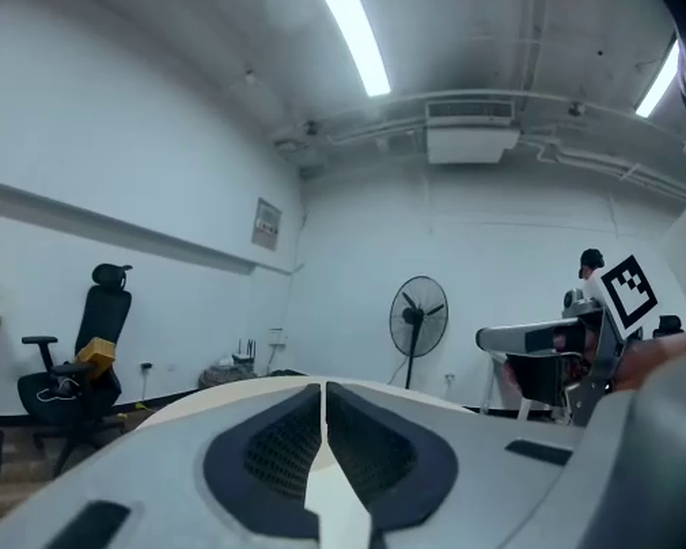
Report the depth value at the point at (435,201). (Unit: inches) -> 94.1
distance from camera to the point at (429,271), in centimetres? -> 227.5
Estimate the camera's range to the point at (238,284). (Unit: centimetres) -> 201.4
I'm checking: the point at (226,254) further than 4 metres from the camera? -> nope
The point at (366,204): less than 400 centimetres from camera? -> yep
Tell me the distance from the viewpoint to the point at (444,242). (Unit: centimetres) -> 228.4
